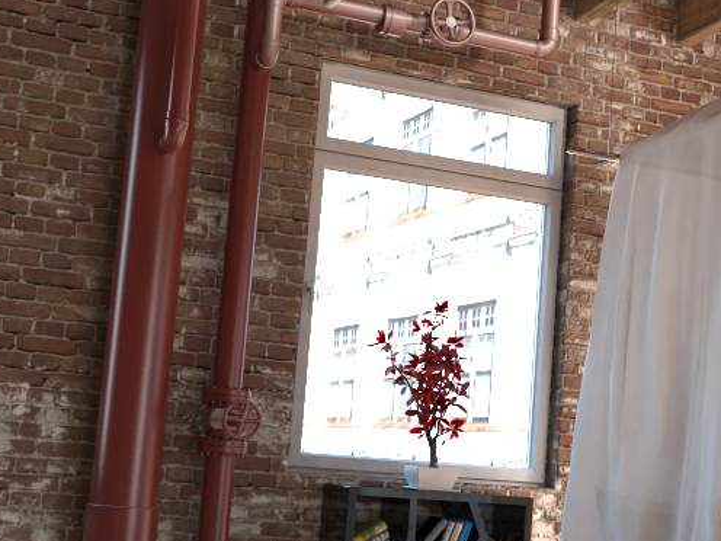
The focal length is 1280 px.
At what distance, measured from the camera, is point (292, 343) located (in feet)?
17.7

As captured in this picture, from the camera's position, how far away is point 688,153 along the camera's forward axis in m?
4.14

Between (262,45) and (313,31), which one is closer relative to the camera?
(262,45)

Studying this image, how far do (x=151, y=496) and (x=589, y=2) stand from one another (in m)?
3.03

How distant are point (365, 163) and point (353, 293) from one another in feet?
1.90

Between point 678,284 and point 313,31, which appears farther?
point 313,31

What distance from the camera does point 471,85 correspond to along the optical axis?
5.90 meters

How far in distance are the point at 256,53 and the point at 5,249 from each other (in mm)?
1249

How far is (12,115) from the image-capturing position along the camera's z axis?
5.07 m

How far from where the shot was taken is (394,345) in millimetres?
5683

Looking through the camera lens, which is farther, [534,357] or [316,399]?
[534,357]

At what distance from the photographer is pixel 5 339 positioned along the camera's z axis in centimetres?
497

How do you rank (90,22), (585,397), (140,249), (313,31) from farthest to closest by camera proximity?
(313,31) → (90,22) → (140,249) → (585,397)

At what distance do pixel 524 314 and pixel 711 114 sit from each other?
1968mm

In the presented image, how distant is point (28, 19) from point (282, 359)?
171 centimetres

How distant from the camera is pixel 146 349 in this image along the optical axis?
191 inches

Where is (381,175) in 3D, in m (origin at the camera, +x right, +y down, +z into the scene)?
(0.09, -0.42, 5.73)

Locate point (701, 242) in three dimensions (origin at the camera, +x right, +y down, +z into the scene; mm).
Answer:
(1087, -90, 4063)

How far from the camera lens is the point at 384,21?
5.28 meters

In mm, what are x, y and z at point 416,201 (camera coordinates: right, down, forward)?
(254, -312, 5798)

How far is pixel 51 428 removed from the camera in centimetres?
501

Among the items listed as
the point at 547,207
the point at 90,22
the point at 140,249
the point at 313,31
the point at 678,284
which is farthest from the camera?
the point at 547,207

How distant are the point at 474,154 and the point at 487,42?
0.63m
